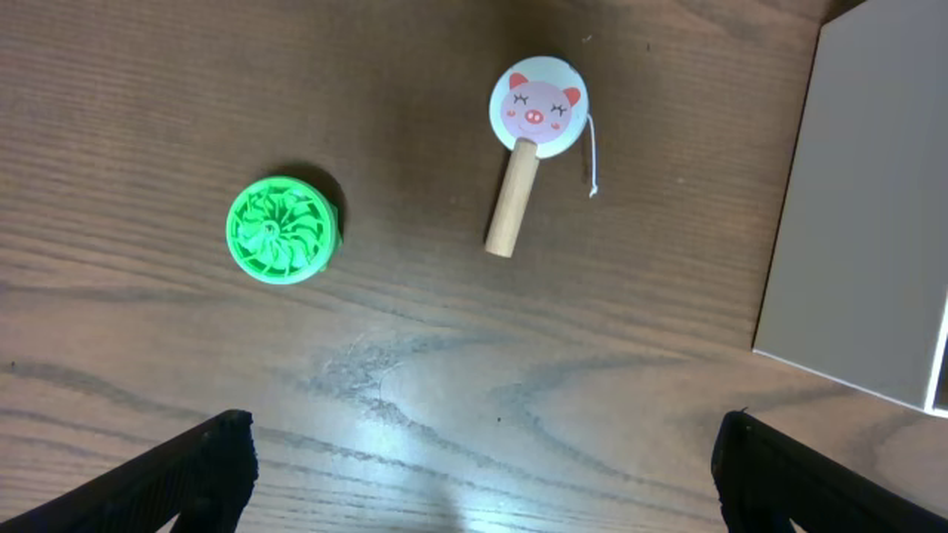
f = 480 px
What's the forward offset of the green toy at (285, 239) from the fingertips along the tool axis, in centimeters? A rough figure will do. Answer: roughly 14 cm
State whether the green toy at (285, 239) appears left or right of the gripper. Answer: left
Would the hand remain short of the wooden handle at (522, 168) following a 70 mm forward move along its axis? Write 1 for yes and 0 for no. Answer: 1
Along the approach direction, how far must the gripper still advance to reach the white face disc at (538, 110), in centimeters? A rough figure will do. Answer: roughly 18 cm
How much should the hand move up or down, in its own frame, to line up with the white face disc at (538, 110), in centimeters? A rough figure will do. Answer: up 4 cm
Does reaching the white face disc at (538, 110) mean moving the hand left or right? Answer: right
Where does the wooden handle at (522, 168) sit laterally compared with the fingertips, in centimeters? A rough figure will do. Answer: right 2 cm
